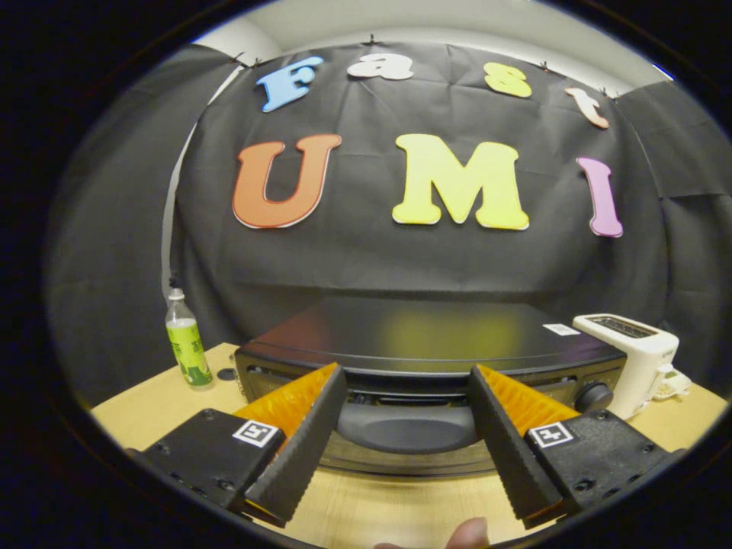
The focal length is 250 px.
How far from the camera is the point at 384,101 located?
58.1 centimetres

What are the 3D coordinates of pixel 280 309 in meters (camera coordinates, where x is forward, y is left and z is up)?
(0.567, 0.207, -0.091)

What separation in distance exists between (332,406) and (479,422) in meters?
0.08

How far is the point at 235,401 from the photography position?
1.090 feet

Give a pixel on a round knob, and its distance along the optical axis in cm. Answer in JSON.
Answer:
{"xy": [592, 397], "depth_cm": 10.6}

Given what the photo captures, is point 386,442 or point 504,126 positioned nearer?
point 386,442

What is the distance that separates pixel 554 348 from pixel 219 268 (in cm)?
71.3

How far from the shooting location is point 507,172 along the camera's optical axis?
0.53m

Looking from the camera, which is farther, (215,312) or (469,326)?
(215,312)

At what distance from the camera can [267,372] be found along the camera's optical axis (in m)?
0.16

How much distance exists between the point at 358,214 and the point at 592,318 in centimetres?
54.6

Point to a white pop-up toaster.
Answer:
[634, 359]

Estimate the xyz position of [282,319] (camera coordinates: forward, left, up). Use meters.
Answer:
(0.568, 0.204, -0.121)

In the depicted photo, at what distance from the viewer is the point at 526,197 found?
522mm

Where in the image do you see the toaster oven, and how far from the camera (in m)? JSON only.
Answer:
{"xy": [425, 344], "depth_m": 0.188}

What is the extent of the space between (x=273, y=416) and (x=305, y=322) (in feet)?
0.51

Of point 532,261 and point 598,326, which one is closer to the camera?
point 598,326

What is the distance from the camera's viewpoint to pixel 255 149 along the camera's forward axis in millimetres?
608

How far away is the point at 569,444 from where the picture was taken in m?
0.04

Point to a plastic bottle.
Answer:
(187,344)

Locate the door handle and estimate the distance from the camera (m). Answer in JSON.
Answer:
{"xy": [406, 427], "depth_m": 0.109}

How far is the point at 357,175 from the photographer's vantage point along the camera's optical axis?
57.7cm
